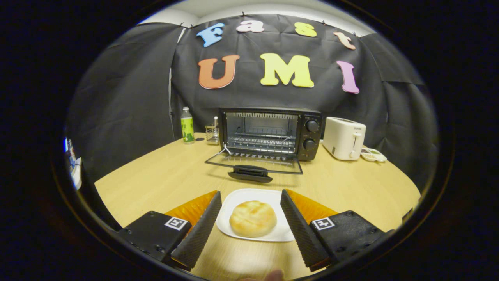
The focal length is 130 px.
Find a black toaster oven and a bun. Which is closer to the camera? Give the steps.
Black toaster oven: pixel (269, 135), depth ≈ 58.6 cm
Bun: pixel (253, 219), depth ≈ 15.5 cm
Compare the depths: 15.5 < 58.6
Closer: bun
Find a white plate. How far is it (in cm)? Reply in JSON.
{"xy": [246, 194], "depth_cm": 26.0}
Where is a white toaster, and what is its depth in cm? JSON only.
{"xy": [344, 131], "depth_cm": 37.2}
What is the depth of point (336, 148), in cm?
42.0
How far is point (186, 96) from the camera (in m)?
0.773
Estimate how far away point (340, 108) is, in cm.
67.4
